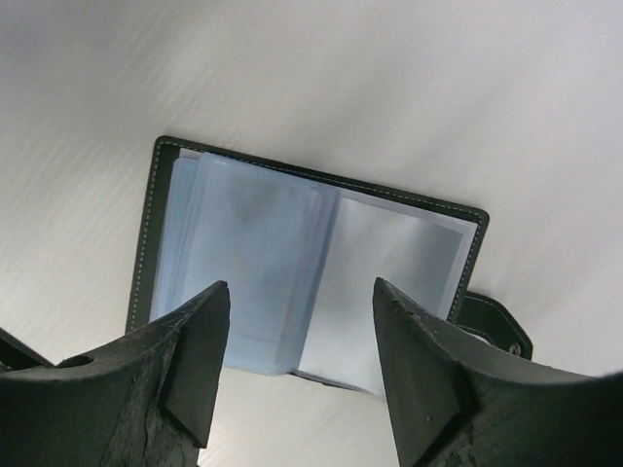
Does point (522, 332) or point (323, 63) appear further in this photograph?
point (522, 332)

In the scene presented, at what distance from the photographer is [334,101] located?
6.78 inches

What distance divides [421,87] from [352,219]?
68mm

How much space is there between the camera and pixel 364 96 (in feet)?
0.566

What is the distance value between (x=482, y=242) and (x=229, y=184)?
12.6 centimetres

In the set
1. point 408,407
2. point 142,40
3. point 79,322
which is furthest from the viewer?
point 79,322

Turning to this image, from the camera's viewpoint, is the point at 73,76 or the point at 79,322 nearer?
the point at 73,76

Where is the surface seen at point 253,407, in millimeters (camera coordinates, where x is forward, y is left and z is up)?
(202, 31, -91)

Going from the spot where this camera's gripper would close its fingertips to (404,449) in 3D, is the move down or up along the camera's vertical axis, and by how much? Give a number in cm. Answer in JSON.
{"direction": "down", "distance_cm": 3.9}

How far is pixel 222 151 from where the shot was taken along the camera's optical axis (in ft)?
0.570

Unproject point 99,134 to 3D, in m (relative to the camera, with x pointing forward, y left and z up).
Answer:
(0.170, 0.095, 0.046)

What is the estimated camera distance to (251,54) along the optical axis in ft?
0.547

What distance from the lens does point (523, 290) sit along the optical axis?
0.195m

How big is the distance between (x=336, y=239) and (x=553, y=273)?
0.114 metres

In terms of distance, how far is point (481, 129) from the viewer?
0.178 m

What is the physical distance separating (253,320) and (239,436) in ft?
0.234

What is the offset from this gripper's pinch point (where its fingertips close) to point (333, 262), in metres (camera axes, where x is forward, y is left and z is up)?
(0.037, -0.014, 0.008)

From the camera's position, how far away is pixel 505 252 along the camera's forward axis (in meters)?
0.191

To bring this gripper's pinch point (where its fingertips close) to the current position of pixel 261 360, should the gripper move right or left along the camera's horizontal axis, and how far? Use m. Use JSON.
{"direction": "left", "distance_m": 0.022}

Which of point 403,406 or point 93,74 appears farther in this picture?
point 93,74

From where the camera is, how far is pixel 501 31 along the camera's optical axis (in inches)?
6.68

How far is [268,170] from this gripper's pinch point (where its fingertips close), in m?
0.058

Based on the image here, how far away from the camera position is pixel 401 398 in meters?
0.108

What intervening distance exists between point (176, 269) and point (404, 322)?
11.6cm

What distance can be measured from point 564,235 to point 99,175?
0.745 ft

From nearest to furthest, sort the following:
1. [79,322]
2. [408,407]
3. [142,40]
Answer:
1. [408,407]
2. [142,40]
3. [79,322]

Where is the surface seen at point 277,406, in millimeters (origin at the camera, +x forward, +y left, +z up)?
(202, 18, -90)
